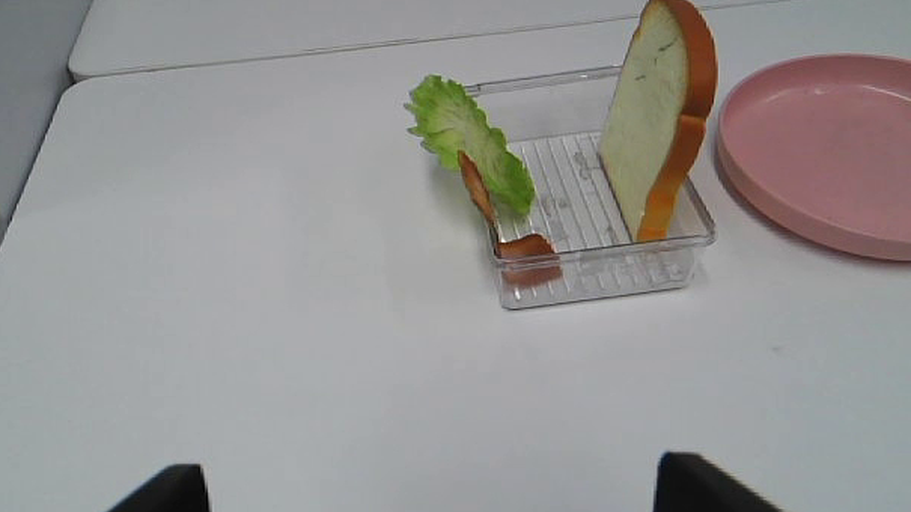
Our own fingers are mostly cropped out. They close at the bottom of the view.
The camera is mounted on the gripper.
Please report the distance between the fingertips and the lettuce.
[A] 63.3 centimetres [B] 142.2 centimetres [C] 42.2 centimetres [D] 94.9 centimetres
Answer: C
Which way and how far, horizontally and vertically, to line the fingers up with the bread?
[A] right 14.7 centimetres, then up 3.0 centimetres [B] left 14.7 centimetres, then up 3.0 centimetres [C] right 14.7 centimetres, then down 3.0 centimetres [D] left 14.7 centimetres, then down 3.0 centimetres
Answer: A
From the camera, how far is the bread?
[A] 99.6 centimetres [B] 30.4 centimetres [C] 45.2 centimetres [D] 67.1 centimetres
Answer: C
